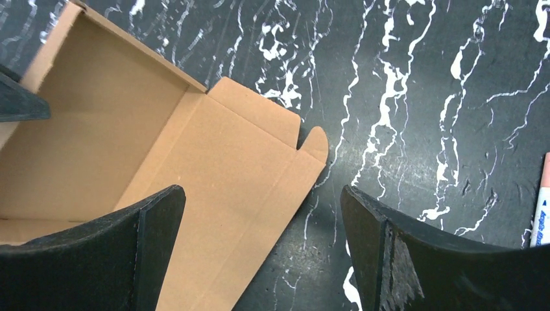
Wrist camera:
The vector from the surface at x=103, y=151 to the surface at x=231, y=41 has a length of 179 mm.
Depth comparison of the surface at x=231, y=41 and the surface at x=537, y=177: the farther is the surface at x=231, y=41.
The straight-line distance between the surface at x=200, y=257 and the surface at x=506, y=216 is 290 mm.
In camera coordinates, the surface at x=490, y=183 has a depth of 246 mm.
